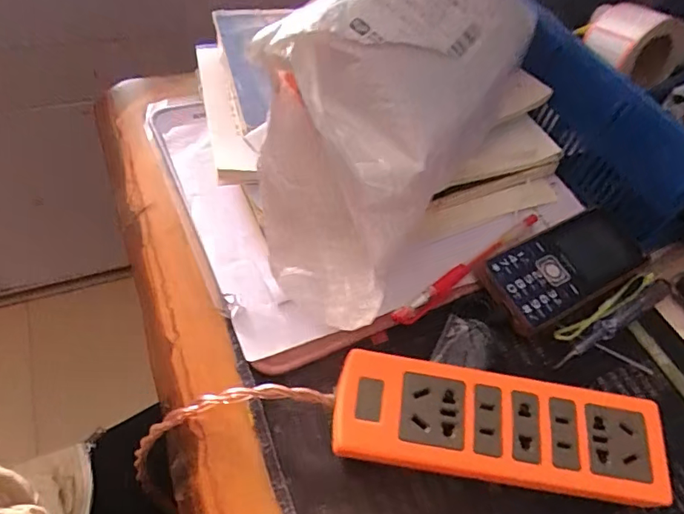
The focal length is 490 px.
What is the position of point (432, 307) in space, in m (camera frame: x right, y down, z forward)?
(0.061, 0.034, 0.328)

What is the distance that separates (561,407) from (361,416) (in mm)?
112

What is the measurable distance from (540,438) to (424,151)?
0.174 metres

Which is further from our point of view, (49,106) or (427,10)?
(49,106)

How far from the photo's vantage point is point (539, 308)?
1.055ft

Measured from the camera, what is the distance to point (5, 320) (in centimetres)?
109.8

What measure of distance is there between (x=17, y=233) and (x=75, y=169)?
0.230 metres

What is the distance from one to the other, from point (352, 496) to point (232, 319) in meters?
0.123

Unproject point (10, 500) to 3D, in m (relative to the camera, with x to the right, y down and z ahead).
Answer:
(-0.169, 0.124, 0.248)

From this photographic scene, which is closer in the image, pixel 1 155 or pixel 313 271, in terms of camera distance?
pixel 313 271

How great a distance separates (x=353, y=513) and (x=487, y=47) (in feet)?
1.028

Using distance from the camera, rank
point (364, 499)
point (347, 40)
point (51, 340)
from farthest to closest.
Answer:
point (51, 340) > point (347, 40) > point (364, 499)

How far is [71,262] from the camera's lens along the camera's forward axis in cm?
101.0

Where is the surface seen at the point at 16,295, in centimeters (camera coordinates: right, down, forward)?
(-70.8, 8.3, 105.7)

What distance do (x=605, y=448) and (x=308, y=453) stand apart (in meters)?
0.161

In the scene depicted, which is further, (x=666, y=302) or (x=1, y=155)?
(x=1, y=155)

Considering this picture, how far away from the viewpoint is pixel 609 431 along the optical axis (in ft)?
0.875

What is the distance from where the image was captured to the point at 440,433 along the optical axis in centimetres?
25.5

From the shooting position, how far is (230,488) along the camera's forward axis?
0.258m

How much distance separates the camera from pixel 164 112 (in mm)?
398

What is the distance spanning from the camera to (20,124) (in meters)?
0.748

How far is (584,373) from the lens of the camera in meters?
0.320

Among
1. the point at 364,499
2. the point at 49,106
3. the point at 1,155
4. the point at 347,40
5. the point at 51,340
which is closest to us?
the point at 364,499
